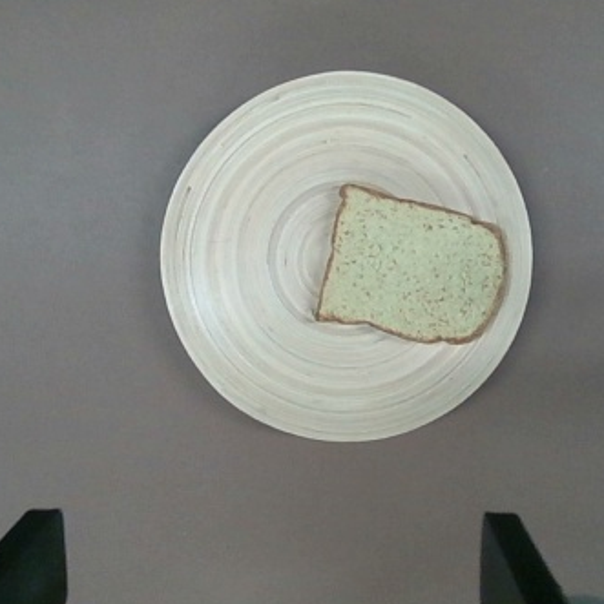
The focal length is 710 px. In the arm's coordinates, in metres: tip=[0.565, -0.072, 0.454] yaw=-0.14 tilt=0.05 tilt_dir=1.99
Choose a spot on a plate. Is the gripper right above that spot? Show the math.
Plate: at (258, 316)
Where the gripper would land: (322, 337)
Gap right in the picture ≈ -0.054 m
Gap up in the picture ≈ 0.020 m
Picture right, in the arm's axes = (cos(yaw), sin(yaw)) = (cos(-0.14), sin(-0.14)) = (0.990, -0.140)
Picture up, in the arm's axes = (-sin(yaw), cos(yaw)) = (0.140, 0.990)
Move = gap right · picture right + gap up · picture up = -0.054 · (0.990, -0.140) + 0.020 · (0.140, 0.990) = (-0.051, 0.027) m
New position = tip + move = (0.565, -0.072) + (-0.051, 0.027) = (0.514, -0.045) m
Distance to move = √((-0.051)² + 0.027²) = 0.058 m
Lined up (within 0.02 m)? 0.058 ≥ 0.02, so no
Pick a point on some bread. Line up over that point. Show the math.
Bread: at (413, 265)
Where the gripper would land: (322, 337)
Gap right in the picture ≈ 0.076 m
Gap up in the picture ≈ 0.061 m
Picture right, in the arm's axes = (cos(yaw), sin(yaw)) = (cos(-0.14), sin(-0.14)) = (0.990, -0.140)
Picture up, in the arm's axes = (-sin(yaw), cos(yaw)) = (0.140, 0.990)
Move = gap right · picture right + gap up · picture up = 0.076 · (0.990, -0.140) + 0.061 · (0.140, 0.990) = (0.084, 0.050) m
New position = tip + move = (0.565, -0.072) + (0.084, 0.050) = (0.649, -0.022) m
Distance to move = √(0.084² + 0.050²) = 0.098 m
Lined up before moving (within 0.02 m)? 0.098 ≥ 0.02, so no
